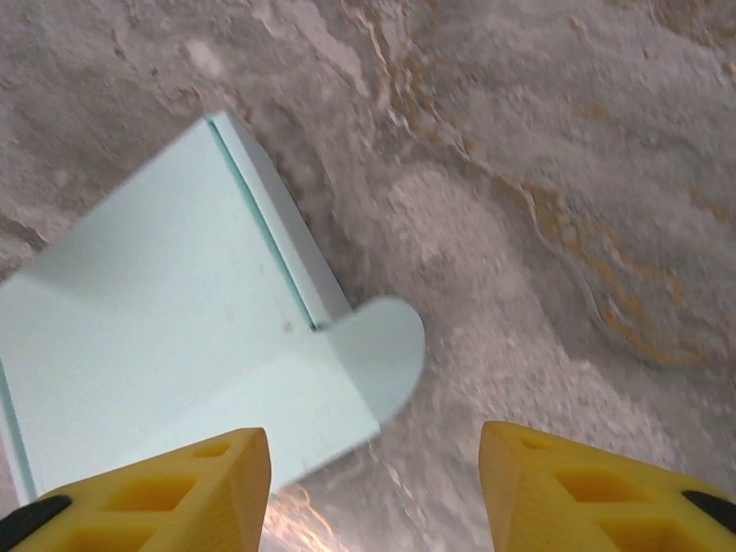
Prompt: Could you check which is nearer to the camera, the point at (225, 436) or the point at (145, 90)?
Response: point at (225, 436)

Prompt: Can you tell how far the point at (228, 144) is from the camera (centimetres)? Round it.
Response: 18

Prompt: Is the point at (567, 488) nearer to the camera than the point at (374, 215), or the other way round?
Response: point at (567, 488)

Prompt: Tell me the distance from the camera to the point at (378, 490). [centimetres] Round it.
Response: 18

